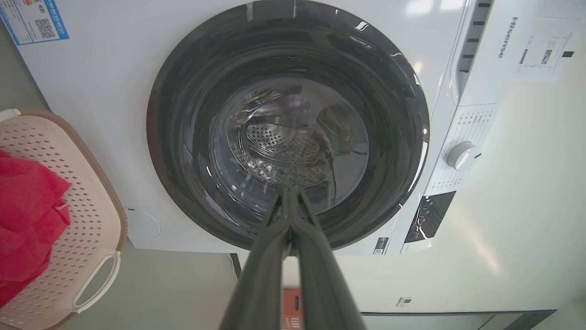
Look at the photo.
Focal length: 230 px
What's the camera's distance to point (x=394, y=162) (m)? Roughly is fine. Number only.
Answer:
0.37
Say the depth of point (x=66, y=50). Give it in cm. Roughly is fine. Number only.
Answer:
31
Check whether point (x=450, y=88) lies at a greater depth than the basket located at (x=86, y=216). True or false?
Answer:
False
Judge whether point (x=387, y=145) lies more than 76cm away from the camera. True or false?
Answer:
False
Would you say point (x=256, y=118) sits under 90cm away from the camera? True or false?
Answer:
True
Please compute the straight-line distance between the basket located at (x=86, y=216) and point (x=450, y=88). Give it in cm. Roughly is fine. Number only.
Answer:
62
